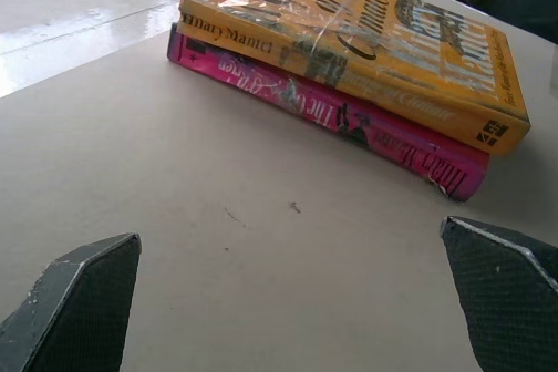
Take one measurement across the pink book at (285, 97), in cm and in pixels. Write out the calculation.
Actual size ≈ 21.2 cm
Endpoints: (168, 48), (482, 181)
Size in pixels = √((482 − 168)² + (181 − 48)²) = 341 px
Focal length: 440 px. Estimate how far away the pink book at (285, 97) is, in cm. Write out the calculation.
Distance = focal length × actual size / size in pixels = 440 × 21.2 / 341 = 27.4 cm
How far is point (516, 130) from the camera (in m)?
0.251
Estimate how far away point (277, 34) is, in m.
0.255
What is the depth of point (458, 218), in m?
0.097
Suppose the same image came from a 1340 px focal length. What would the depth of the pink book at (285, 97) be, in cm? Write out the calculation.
Distance = focal length × actual size / size in pixels = 1340 × 21.2 / 341 = 83.3 cm
